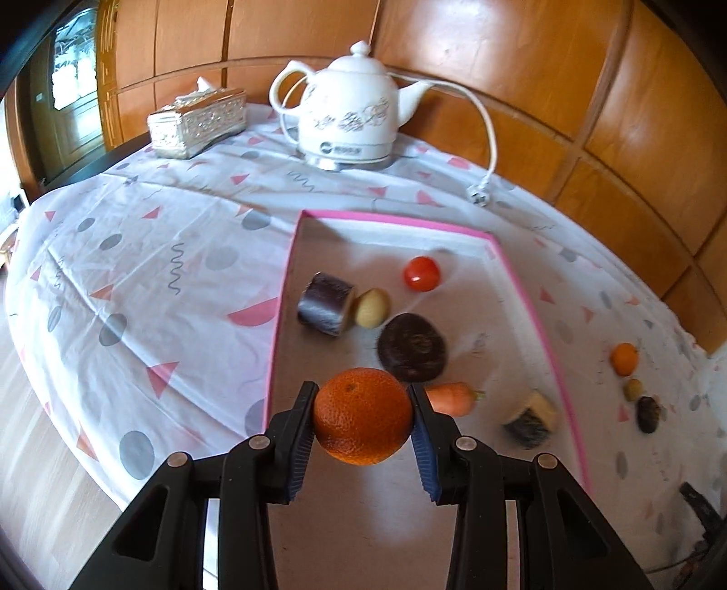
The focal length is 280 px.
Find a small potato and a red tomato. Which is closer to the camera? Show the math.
Small potato: at (371, 307), depth: about 17.2 cm
Red tomato: at (421, 273), depth: about 20.3 cm
Compare the depths: 17.2 < 20.3
Answer: small potato
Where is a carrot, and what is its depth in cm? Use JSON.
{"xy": [450, 397], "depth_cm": 14.6}
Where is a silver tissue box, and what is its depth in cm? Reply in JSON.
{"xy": [198, 121], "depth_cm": 31.5}
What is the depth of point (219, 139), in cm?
38.1
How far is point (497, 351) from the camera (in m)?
0.195
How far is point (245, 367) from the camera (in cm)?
15.8
